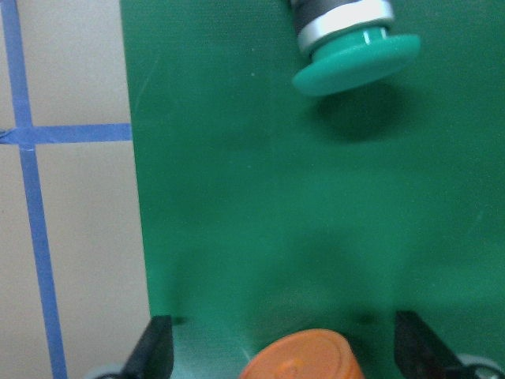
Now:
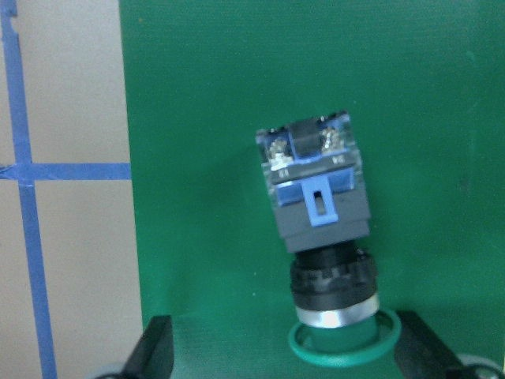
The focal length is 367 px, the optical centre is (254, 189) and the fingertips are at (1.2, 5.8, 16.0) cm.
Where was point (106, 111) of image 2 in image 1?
[106, 70]
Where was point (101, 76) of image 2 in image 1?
[100, 33]
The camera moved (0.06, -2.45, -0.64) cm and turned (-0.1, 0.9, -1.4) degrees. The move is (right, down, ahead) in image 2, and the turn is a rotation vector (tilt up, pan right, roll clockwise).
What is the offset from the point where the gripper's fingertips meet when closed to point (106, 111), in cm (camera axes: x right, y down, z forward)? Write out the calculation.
Match in image 1: (106, 70)
Lens distortion: small
Corrected for the turn = (106, 70) rotated by (0.1, -0.9, 1.4) degrees = (102, 65)
Parallax in y = 65 − 111 = -46 px
Pixels from centre = 65 − 189 = -124 px
Depth = (focal length × move down − pixels from centre × move ahead) / parallax = (367 × (-2.45) − (-124) × (-0.64)) / (-46) = (-899.15 − 79.36) / (-46) = -978.51 / (-46) = 21.3 cm
Right of the camera = (x − centre x) × depth / focal length = (106 − 254) × 21.3 / 367 = -8.6 cm
Down from the camera = (y − centre y) × depth / focal length = (111 − 189) × 21.3 / 367 = -4.5 cm
Offset = (right, down, depth) − fingertips = (-8.6, -4.5, 21.3) − (1.2, 5.8, 16.0) = (-9.8, -10.3, 5.3) cm
Between the fingers? no
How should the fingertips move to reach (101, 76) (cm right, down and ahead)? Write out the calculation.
Match in image 1: (100, 33)
Lens distortion: small
Corrected for the turn = (100, 33) rotated by (0.1, -0.9, 1.4) degrees = (97, 27)
Parallax in y = 27 − 76 = -49 px
Pixels from centre = 27 − 189 = -162 px
Depth = (focal length × move down − pixels from centre × move ahead) / parallax = (367 × (-2.45) − (-162) × (-0.64)) / (-49) = (-899.15 − 103.68) / (-49) = -1002.83 / (-49) = 20.5 cm
Right of the camera = (x − centre x) × depth / focal length = (101 − 254) × 20.5 / 367 = -8.5 cm
Down from the camera = (y − centre y) × depth / focal length = (76 − 189) × 20.5 / 367 = -6.3 cm
Offset = (right, down, depth) − fingertips = (-8.5, -6.3, 20.5) − (1.2, 5.8, 16.0) = (-9.7, -12.1, 4.5) cm
Between the fingers? no
